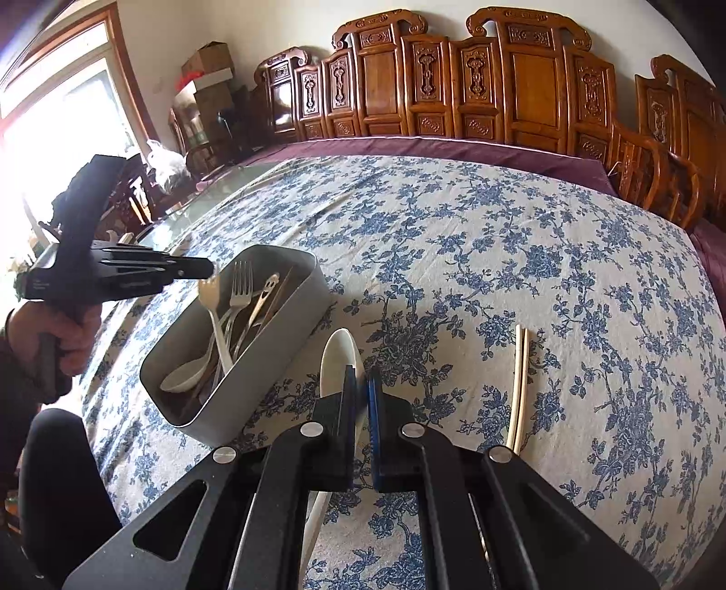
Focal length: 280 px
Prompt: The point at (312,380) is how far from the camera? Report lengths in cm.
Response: 23.9 cm

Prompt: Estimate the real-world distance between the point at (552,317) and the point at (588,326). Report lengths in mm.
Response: 43 mm

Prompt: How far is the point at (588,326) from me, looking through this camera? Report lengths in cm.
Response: 20.6 cm

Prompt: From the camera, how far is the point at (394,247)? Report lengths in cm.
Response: 34.2 cm

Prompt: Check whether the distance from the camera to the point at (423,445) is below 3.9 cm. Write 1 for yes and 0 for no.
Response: 0

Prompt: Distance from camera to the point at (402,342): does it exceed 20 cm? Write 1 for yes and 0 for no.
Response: 1

